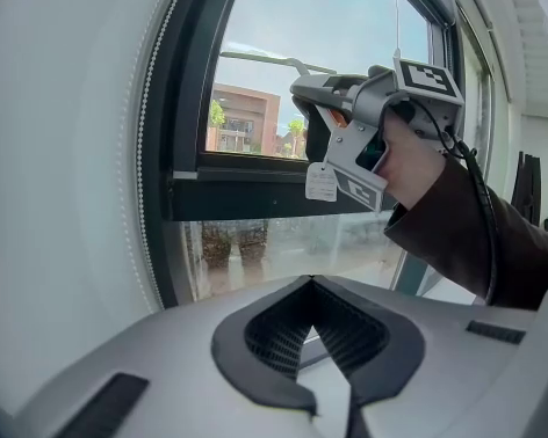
Estimate how far point [354, 210] lies from point [211, 204] in the physical scene.
A) 209 millimetres
B) 301 millimetres
Answer: B)
Work out whether point [274, 117] or point [168, 282] is the more distant one.
A) point [274, 117]
B) point [168, 282]
Answer: A)
what is distance of point [200, 173] to the camera
A) 117 millimetres
B) 243 millimetres
C) 169 millimetres
Answer: B)
Point [354, 210]: less than 200 millimetres from camera?
A) Yes
B) No
Answer: B)
Let me know whether point [290, 185] is farther from the camera than 660 millimetres.
A) Yes
B) No
Answer: B)
Does the gap between the lens and point [266, 96] exceed 140 millimetres?
A) No
B) Yes
Answer: B)
how about point [211, 204], is it farther than 100 millimetres from the camera
A) Yes
B) No
Answer: A)
